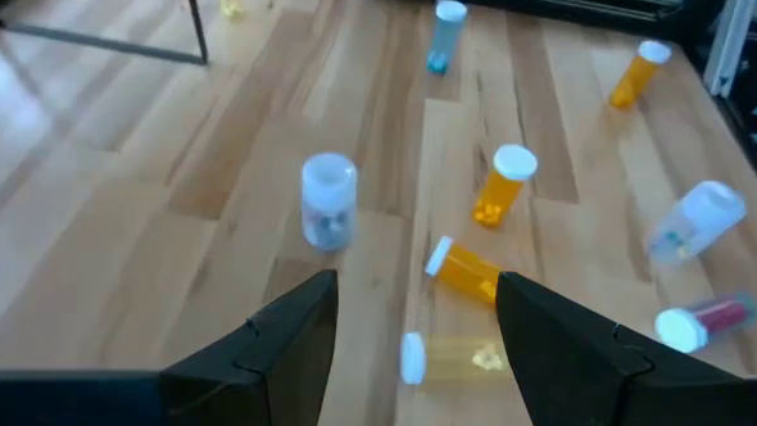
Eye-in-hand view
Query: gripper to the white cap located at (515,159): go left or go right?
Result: right
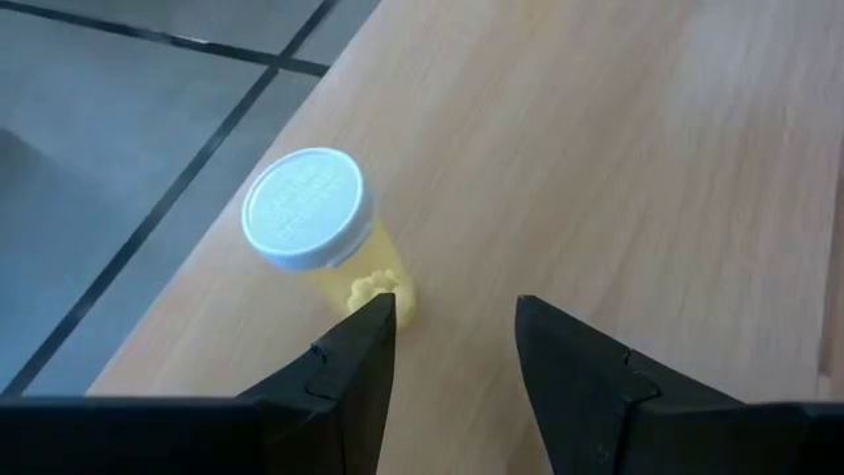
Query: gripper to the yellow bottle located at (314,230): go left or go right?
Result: left
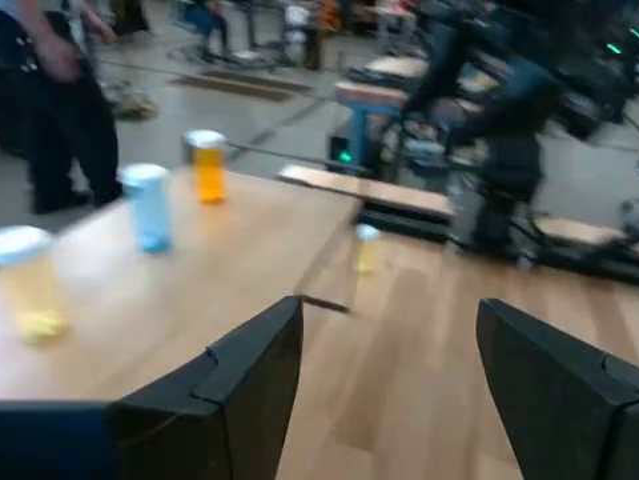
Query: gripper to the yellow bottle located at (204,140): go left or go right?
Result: left
